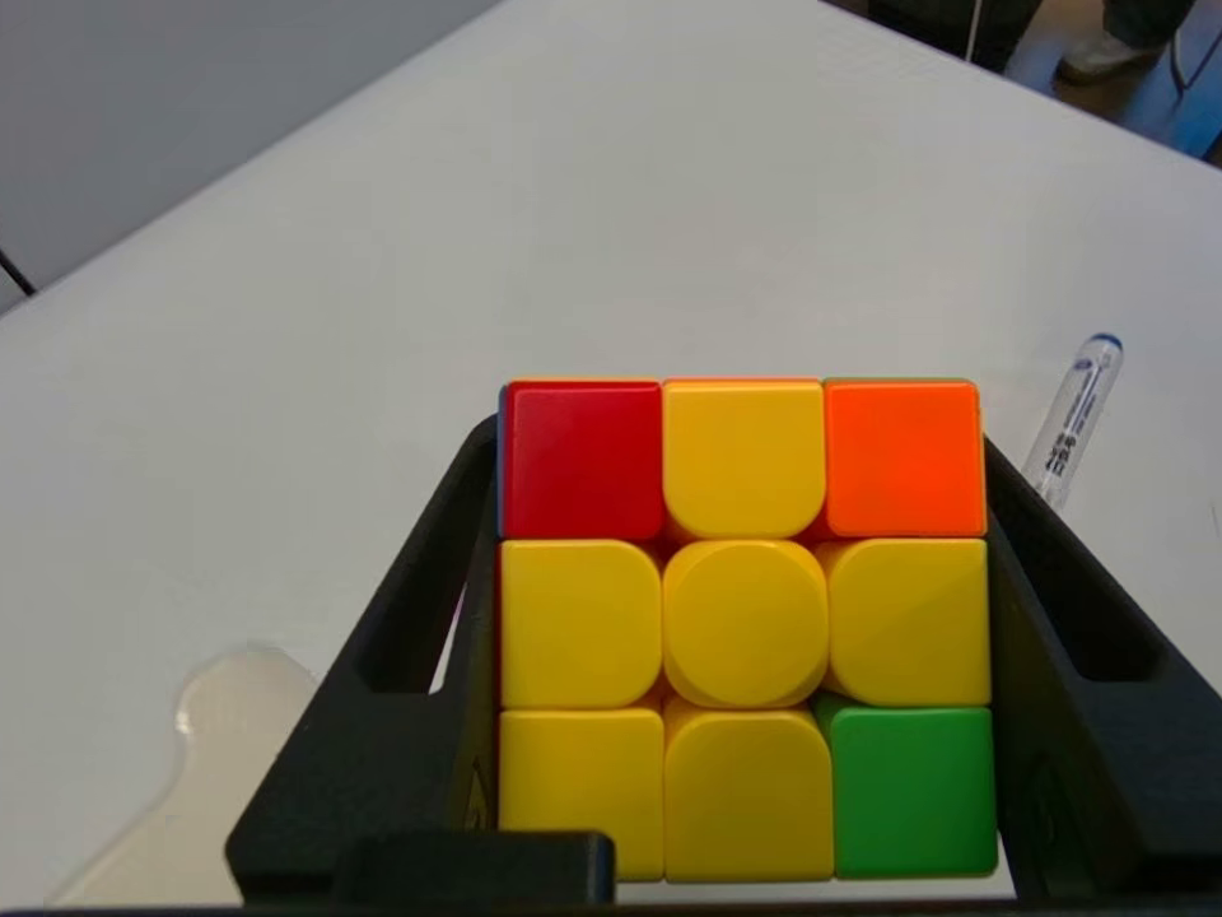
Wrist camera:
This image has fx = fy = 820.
### what is distance of the table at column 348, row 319 to the camera
A rough figure will do.
324 millimetres

### what is distance of the cube to the camera
A rough figure will do.
96 millimetres

### Can I get the width of the cube? A rough figure will do.
19 millimetres

### How far apart, point to point, are the table and the cube at column 745, row 625? A rough figure will do.
276 millimetres

